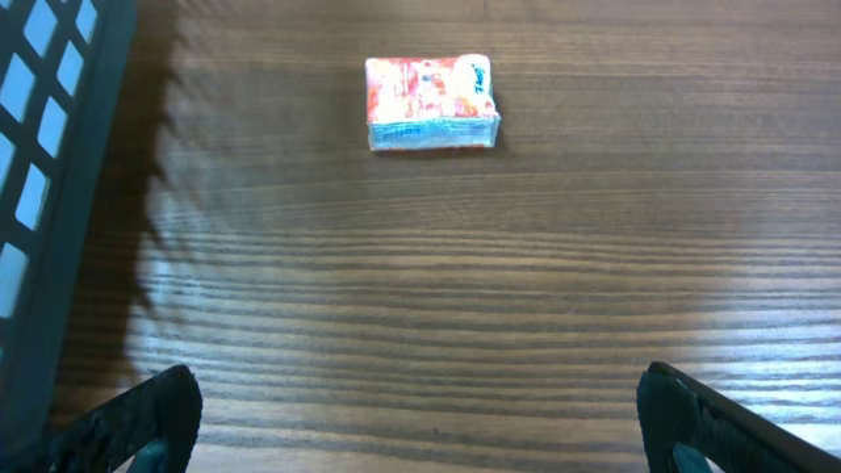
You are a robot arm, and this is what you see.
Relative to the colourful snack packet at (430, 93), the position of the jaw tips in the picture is lower.
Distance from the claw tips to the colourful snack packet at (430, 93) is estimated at 182 millimetres.
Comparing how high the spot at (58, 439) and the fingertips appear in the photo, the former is lower.
